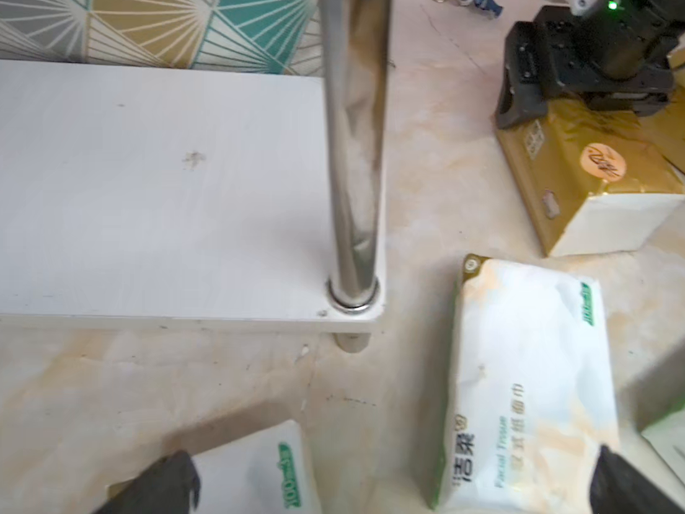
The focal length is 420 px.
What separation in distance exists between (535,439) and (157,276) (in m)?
0.215

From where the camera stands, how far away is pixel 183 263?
25.0cm

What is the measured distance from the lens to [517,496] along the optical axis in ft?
0.628

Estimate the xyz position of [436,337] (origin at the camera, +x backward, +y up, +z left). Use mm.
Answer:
(-292, -53, -68)

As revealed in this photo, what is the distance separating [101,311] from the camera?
236 millimetres

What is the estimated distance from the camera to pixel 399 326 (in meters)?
0.297

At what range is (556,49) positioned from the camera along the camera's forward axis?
28.5 cm

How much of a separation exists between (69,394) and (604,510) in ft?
0.971

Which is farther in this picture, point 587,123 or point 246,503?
point 587,123

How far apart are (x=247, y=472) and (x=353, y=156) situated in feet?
0.483

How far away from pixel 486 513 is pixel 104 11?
371mm

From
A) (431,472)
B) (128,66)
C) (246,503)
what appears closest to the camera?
(246,503)

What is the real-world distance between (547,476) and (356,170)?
16.3 cm

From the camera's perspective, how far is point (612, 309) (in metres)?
0.298

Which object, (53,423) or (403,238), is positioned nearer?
(53,423)

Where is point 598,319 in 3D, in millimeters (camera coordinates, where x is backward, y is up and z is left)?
(-236, -35, -154)

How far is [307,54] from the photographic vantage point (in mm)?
356

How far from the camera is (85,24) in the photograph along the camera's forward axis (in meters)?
0.309

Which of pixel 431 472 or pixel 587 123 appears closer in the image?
pixel 431 472

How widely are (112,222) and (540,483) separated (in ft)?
0.885

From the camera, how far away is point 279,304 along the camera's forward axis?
0.235 metres

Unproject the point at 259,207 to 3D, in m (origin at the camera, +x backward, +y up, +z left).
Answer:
(-0.271, 0.030, 0.051)

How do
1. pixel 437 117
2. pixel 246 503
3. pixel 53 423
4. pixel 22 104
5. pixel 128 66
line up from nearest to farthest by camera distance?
pixel 246 503
pixel 53 423
pixel 22 104
pixel 128 66
pixel 437 117
